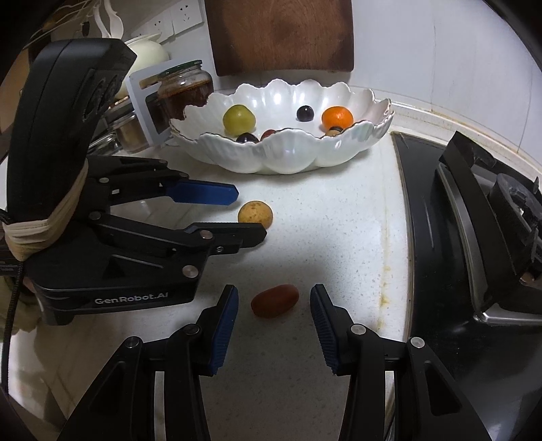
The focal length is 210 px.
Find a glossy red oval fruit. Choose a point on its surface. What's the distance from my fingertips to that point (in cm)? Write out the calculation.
Where the fingertips would meet: pixel (275, 290), depth ≈ 12.9 cm
Glossy red oval fruit: pixel (271, 302), depth ≈ 11.8 cm
Ahead = object depth - fingertip depth = 11.8 - 12.9 = -1.1 cm
Right of the fingertips ≈ -0.2 cm
Down from the fingertips ≈ 0.4 cm
Straight-line distance = sqrt(ahead^2 + right^2 + down^2) = sqrt((-1.1)^2 + (-0.2)^2 + 0.4^2) = 1.2 cm
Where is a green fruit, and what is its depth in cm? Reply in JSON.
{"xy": [237, 120], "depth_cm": 26.0}
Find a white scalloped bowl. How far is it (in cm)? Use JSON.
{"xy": [298, 147], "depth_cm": 14.8}
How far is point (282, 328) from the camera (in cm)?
11.8
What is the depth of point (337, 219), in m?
0.17
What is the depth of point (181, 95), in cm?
26.2
